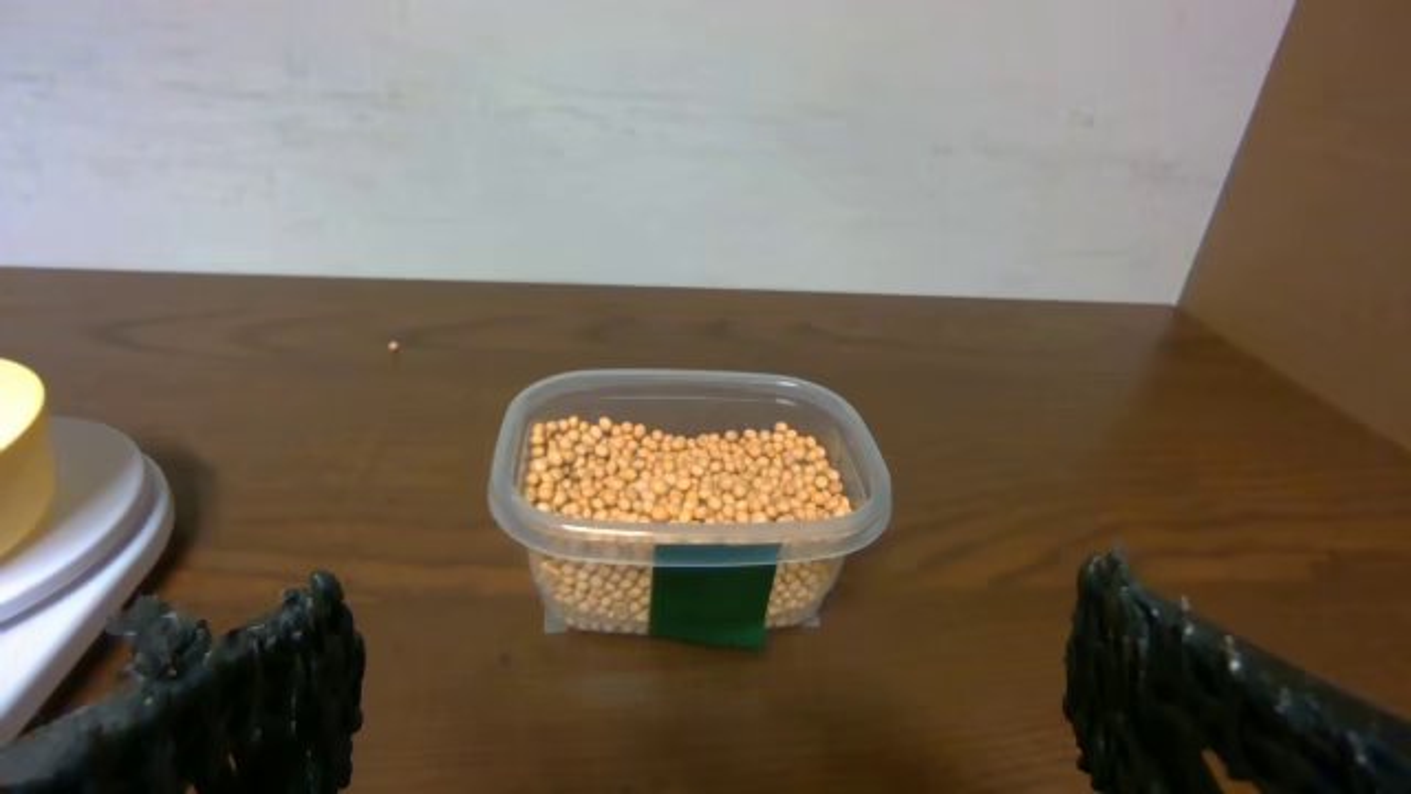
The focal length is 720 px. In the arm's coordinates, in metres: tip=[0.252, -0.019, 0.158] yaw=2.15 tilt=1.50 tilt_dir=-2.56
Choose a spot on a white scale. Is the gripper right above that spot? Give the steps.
White scale: at (71, 574)
Spot straight below the gripper: below the picture
Gap right in the picture ≈ -0.228 m
Gap up in the picture ≈ 0.130 m
Picture right, in the arm's axes = (cos(yaw), sin(yaw)) = (cos(2.15), sin(2.15)) = (-0.547, 0.837)
Picture up, in the arm's axes = (-sin(yaw), cos(yaw)) = (-0.837, -0.547)
Move = gap right * picture right + gap up * picture up = -0.228 * (-0.547, 0.837) + 0.130 * (-0.837, -0.547) = (0.016, -0.262) m
Goal = tip + move = (0.252, -0.019) + (0.016, -0.262) = (0.268, -0.281) m
Length of the move = sqrt(0.016^2 + (-0.262)^2) = 0.262 m
Lined up (within 0.02 m)? 0.262 >= 0.02, so no
